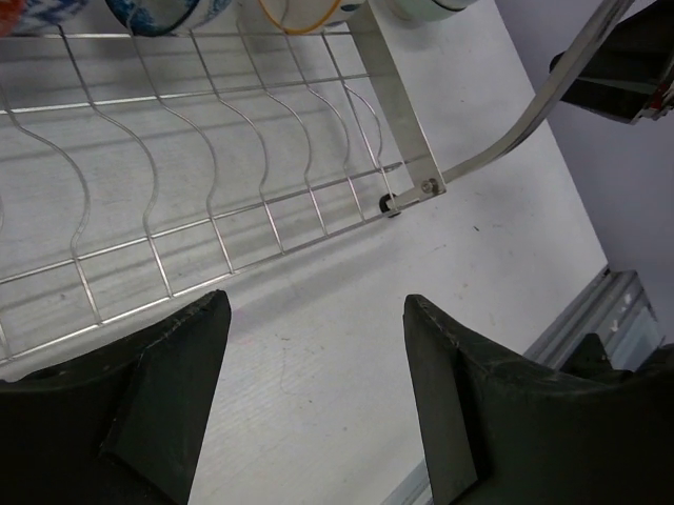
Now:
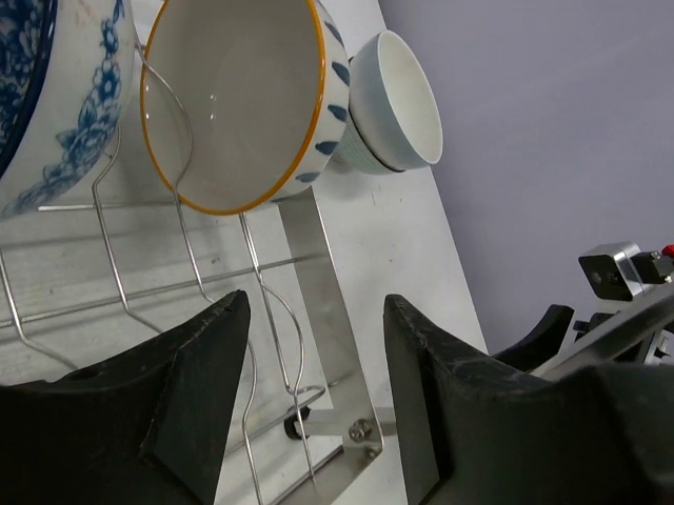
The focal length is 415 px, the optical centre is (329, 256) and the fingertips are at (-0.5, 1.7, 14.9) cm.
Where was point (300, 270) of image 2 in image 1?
[375, 83]
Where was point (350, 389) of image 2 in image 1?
[421, 163]
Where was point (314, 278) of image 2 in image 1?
[386, 89]
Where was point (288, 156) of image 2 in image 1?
out of view
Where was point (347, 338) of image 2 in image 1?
[416, 133]
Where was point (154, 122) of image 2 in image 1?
out of view
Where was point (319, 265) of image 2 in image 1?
[390, 80]
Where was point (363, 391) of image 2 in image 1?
[431, 163]
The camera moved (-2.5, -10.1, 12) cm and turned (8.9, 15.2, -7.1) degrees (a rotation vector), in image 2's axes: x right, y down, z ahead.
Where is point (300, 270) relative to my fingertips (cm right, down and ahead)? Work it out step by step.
In image 1: (375, 83)
Lens distortion: small
Corrected for the turn = (375, 83) rotated by (-8.9, -15.2, 7.1) degrees = (281, 155)
Shift in y = 155 - 270 = -115 px
Pixels from centre = 155 - 256 = -101 px
Depth = (focal length · move down - pixels from centre · move ahead) / shift = (415 · (-10.1) - (-101) · 12) / (-115) = (-4191.5 - (-1212)) / (-115) = -2979.5 / (-115) = 25.9 cm
Right of the camera = (x - centre x) · depth / focal length = (300 - 329) · 25.9 / 415 = -1.8 cm
Down from the camera = (y - centre y) · depth / focal length = (270 - 256) · 25.9 / 415 = 0.9 cm
From the fingertips = (right, down, depth) - fingertips = (-1.8, 0.9, 25.9) - (-0.5, 1.7, 14.9) = (-1.3, -0.8, 11.0) cm
Between the fingers? no
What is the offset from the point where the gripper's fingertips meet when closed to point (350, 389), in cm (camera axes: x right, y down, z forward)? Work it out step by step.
In image 1: (421, 163)
Lens distortion: small
Corrected for the turn = (421, 163) rotated by (-8.9, -15.2, 7.1) degrees = (315, 235)
Shift in y = 235 - 389 = -154 px
Pixels from centre = 235 - 256 = -21 px
Depth = (focal length · move down - pixels from centre · move ahead) / shift = (415 · (-10.1) - (-21) · 12) / (-154) = (-4191.5 - (-252)) / (-154) = -3939.5 / (-154) = 25.6 cm
Right of the camera = (x - centre x) · depth / focal length = (350 - 329) · 25.6 / 415 = 1.3 cm
Down from the camera = (y - centre y) · depth / focal length = (389 - 256) · 25.6 / 415 = 8.2 cm
From the fingertips = (right, down, depth) - fingertips = (1.3, 8.2, 25.6) - (-0.5, 1.7, 14.9) = (1.8, 6.5, 10.7) cm
Between the fingers? no
